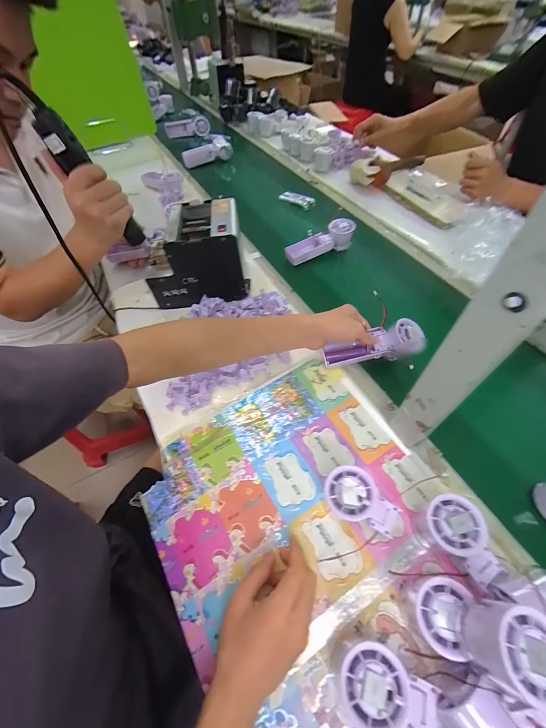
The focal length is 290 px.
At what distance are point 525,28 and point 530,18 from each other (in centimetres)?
3.5

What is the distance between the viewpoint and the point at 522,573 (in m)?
0.30

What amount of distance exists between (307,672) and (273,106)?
1605 mm

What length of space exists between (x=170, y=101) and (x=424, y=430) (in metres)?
2.02

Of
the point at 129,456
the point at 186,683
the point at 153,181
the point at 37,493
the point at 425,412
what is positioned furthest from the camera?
the point at 129,456

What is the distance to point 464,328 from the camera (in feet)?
0.82

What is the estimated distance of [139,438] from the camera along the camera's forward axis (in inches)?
42.16

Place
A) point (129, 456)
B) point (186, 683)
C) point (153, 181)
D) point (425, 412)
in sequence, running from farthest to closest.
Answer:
point (129, 456), point (153, 181), point (186, 683), point (425, 412)

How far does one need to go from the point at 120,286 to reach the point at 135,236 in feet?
0.58

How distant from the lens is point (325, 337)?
0.42 metres

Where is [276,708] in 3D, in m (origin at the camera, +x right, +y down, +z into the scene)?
(0.003, 0.331, 0.281)

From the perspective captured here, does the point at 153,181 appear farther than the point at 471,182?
Yes

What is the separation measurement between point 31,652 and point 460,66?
265.6 centimetres

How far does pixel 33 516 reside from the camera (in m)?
0.25

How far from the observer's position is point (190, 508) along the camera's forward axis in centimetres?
38.6

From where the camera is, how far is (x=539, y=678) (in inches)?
8.28

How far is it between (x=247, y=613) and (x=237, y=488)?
0.442ft

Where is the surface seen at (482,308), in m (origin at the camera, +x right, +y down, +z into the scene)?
(0.164, -0.043, 0.229)

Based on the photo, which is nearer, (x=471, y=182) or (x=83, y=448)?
(x=471, y=182)

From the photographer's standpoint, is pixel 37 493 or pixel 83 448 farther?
pixel 83 448

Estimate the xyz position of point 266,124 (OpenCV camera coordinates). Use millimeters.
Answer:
(-24, -910, 1109)

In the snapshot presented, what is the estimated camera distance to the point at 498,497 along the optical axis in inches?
16.15

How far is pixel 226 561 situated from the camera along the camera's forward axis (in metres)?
0.35
